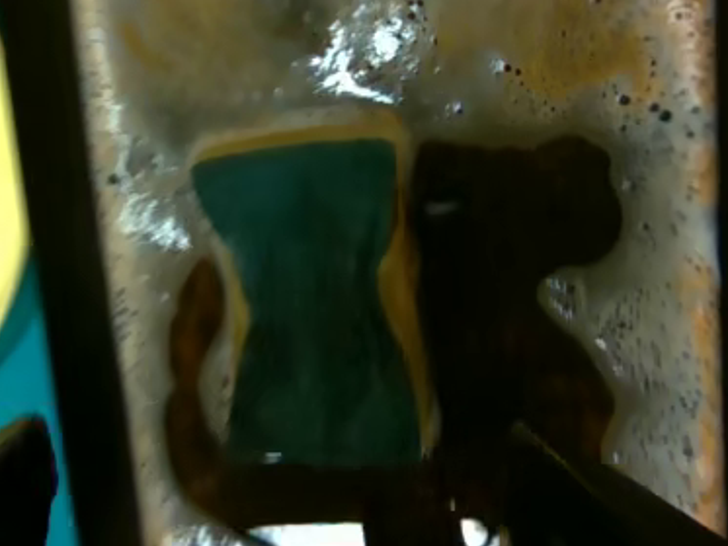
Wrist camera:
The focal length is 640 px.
How far away is the sponge at pixel x=311, y=311 from the hand's fingertips, in mm? Reply in plain English.
Answer: About 73 millimetres straight-line.
